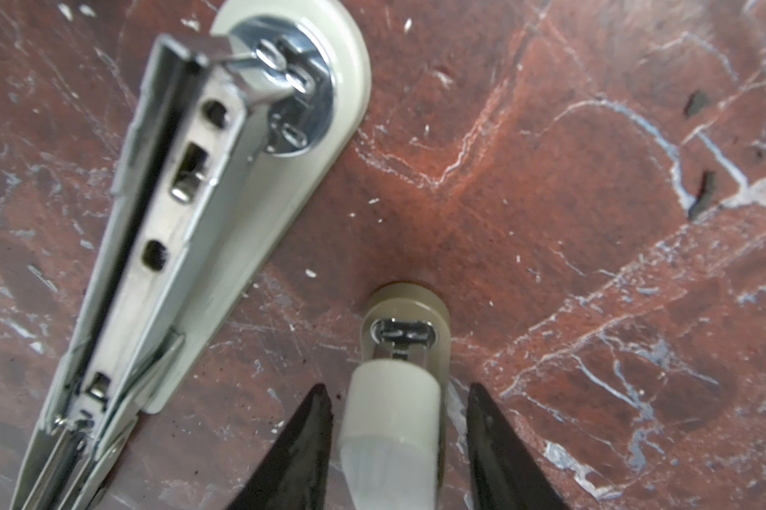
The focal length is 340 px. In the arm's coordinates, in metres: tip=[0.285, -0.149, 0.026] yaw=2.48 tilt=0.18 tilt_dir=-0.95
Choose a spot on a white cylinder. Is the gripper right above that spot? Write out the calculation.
White cylinder: pixel (392, 414)
Spot straight below the gripper: (396, 404)
Error right in the image ~ 0.001 m
Error up in the image ~ 0.015 m (measured parallel to the ground, though from here the point appears below the landing spot)
Image right, in the arm's axes = (cos(yaw), sin(yaw)) = (cos(2.48), sin(2.48)) = (-0.789, 0.614)
Image up, in the arm's axes = (-sin(yaw), cos(yaw)) = (-0.614, -0.789)
Move = error right * image right + error up * image up = 0.001 * (-0.789, 0.614) + 0.015 * (-0.614, -0.789) = (-0.010, -0.011) m
Goal = tip + move = (0.285, -0.149) + (-0.010, -0.011) = (0.275, -0.160) m
Length of the move = sqrt((-0.010)**2 + (-0.011)**2) = 0.015 m
Lined up (within 0.02 m)? 0.015 < 0.02, so yes
